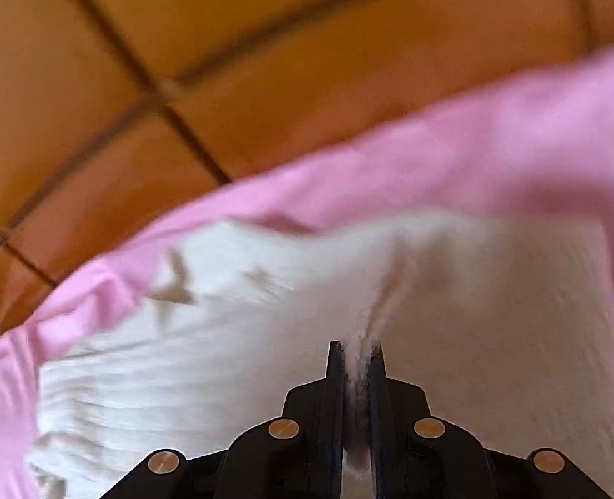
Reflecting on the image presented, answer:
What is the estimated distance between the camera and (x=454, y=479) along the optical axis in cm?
5.7

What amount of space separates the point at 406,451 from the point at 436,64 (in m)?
0.310

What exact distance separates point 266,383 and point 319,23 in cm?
26.0

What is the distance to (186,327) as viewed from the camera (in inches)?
10.65

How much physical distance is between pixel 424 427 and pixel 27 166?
48.0 cm

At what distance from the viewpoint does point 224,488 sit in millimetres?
59

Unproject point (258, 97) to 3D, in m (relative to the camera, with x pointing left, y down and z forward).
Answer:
(0.045, -0.133, 0.322)

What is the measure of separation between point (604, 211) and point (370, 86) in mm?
215

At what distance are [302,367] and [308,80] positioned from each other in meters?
0.233

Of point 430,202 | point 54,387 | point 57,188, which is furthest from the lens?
point 57,188

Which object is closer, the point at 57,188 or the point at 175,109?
the point at 175,109

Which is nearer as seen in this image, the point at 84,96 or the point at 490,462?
the point at 490,462

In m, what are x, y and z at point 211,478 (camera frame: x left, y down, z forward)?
(0.021, 0.047, 0.069)

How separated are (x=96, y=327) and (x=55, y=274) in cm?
20.8

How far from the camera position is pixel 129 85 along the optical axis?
0.995 feet

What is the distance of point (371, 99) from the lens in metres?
0.321

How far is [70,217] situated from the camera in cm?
43.1

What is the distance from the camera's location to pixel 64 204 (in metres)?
0.413

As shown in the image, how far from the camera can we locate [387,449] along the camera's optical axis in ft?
0.231

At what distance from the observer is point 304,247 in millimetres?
264

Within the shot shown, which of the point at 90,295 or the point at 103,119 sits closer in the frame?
the point at 103,119

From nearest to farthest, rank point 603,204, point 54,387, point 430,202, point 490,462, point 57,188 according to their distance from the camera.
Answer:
point 490,462 → point 603,204 → point 430,202 → point 54,387 → point 57,188

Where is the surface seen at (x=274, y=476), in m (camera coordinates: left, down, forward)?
(0.007, 0.043, 0.065)
